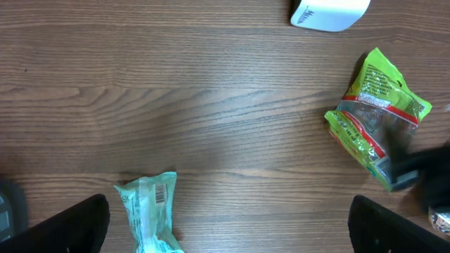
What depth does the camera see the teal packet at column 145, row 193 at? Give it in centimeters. 30.8 cm
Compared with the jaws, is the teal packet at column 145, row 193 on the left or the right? Left
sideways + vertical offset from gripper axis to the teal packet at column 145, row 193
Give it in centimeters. Left by 10.8 cm, down by 14.4 cm
